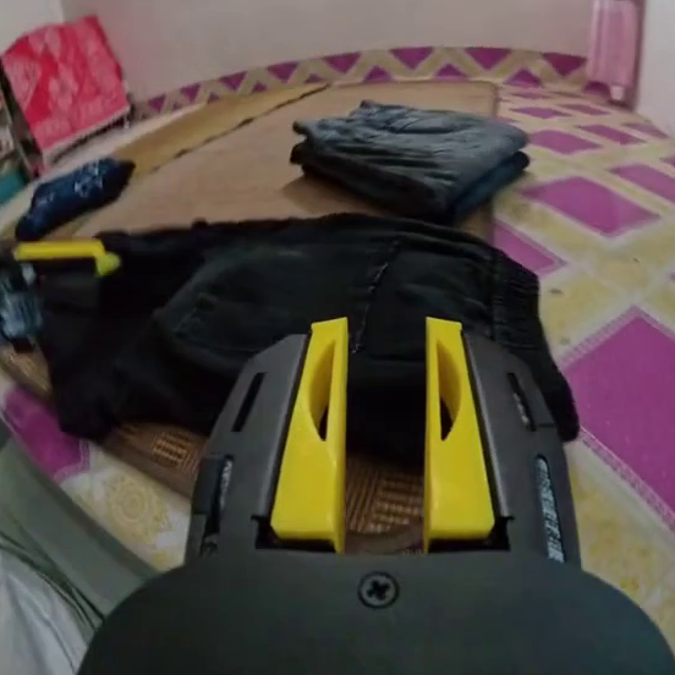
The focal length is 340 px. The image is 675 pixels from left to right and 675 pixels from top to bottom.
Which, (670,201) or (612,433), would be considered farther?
(670,201)

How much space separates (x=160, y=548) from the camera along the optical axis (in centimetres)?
20.4

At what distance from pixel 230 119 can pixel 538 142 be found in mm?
1163

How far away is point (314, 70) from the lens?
64.30 inches

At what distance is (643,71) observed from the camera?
2.367ft

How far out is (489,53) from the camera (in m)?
1.236

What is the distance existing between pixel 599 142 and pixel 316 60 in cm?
167.5

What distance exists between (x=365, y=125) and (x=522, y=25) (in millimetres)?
1506

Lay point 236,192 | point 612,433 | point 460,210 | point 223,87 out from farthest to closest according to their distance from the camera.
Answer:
1. point 223,87
2. point 236,192
3. point 460,210
4. point 612,433

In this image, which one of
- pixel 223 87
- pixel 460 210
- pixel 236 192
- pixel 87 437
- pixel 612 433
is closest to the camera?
pixel 612 433

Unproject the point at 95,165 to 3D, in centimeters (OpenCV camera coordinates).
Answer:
(-69.8, -46.5, 77.8)

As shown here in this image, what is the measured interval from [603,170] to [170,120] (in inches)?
86.60

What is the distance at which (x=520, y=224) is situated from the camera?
0.390 metres

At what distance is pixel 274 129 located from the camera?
941 mm

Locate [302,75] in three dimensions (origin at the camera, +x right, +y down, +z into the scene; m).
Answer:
(-0.254, -1.523, 1.679)

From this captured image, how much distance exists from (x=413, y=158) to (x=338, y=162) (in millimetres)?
122

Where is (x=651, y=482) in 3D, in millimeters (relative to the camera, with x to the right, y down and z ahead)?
(209, 103, 160)

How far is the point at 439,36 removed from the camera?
50.24 inches

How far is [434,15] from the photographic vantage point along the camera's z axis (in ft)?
3.965

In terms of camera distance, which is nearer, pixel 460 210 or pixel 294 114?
pixel 460 210

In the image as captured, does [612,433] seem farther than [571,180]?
No

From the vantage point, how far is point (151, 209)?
0.630 metres

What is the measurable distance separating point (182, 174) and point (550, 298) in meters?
0.849
